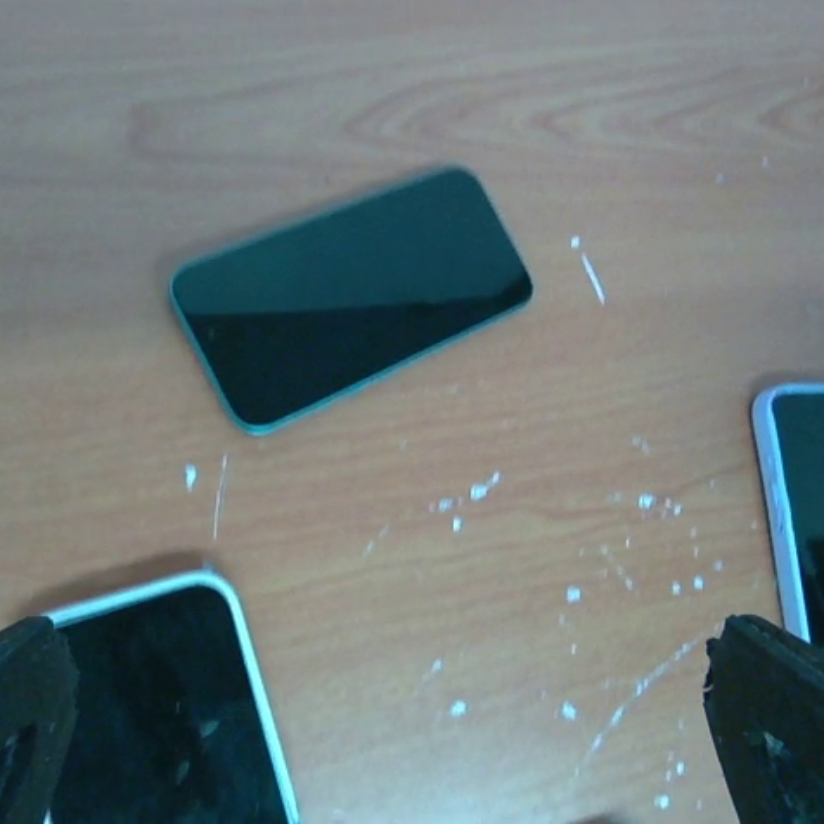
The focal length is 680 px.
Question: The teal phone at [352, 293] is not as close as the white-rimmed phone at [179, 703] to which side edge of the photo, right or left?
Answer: left

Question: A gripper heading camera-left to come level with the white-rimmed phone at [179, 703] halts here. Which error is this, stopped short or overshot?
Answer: stopped short

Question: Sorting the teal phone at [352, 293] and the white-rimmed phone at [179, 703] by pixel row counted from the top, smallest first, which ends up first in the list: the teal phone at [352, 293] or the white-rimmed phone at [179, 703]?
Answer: the teal phone

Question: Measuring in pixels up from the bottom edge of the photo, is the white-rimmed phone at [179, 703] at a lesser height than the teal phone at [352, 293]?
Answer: yes

